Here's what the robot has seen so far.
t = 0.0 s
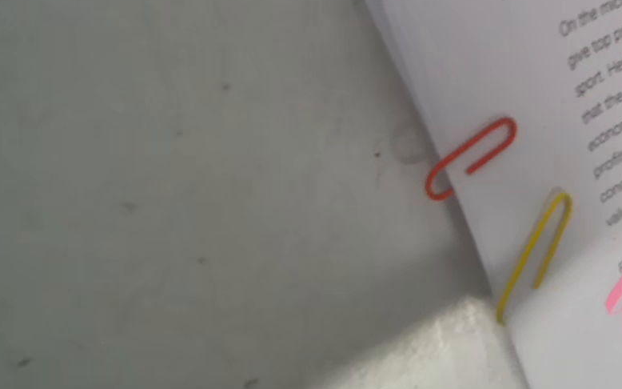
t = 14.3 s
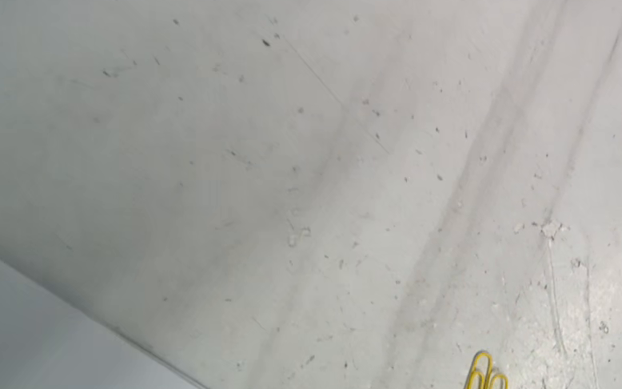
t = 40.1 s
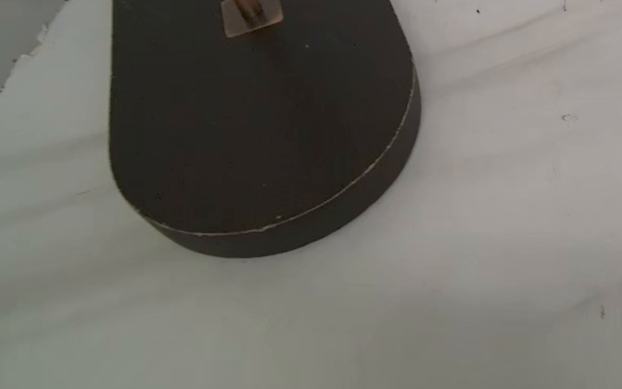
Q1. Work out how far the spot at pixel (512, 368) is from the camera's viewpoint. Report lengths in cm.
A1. 16.4cm

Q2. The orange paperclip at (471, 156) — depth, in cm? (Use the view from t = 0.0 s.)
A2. 10.2cm

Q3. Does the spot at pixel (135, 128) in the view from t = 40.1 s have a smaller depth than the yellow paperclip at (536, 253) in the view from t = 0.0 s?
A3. No

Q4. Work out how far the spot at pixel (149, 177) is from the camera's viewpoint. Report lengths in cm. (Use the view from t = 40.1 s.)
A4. 22.3cm

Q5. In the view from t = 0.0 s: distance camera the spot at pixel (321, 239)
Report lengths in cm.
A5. 10.2cm

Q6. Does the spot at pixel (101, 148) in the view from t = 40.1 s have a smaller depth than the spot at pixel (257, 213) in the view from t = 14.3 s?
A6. No

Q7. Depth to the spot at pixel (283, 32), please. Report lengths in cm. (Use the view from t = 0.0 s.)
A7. 9.2cm

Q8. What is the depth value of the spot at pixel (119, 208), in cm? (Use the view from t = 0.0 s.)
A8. 9.5cm

